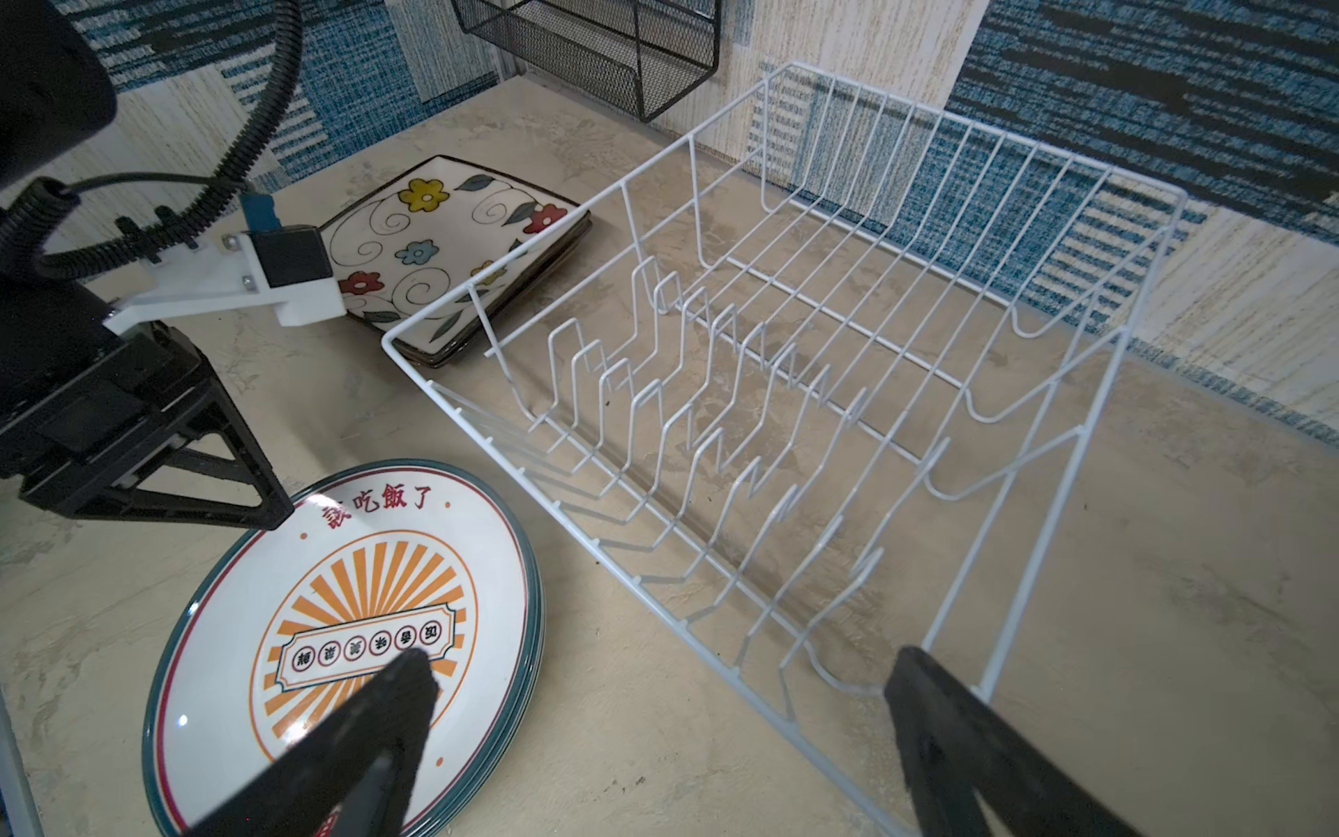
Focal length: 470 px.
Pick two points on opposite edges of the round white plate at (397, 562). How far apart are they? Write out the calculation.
Real size ≈ 20.7 cm
Opposite edges: (166, 646), (540, 649)
Apparent size = sqrt((540 - 166)^2 + (649 - 646)^2) = 374 px
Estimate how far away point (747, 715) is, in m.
0.272
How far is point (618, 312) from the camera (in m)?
0.443
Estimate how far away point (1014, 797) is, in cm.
6.2
